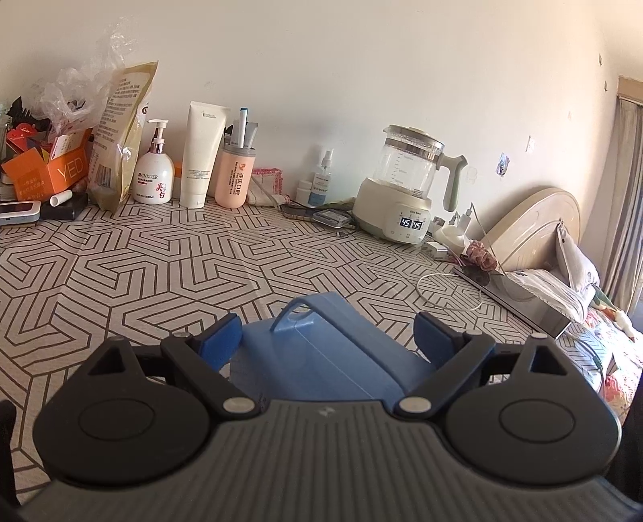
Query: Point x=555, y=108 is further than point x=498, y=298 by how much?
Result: approx. 56.3 cm
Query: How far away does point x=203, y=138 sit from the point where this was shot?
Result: approx. 44.3 cm
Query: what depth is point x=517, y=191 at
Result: approx. 108.6 cm
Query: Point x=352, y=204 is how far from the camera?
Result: approx. 65.0 cm
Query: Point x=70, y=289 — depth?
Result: approx. 20.0 cm
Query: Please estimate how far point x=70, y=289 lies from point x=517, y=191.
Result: approx. 141.1 cm
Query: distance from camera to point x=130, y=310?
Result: approx. 21.4 cm
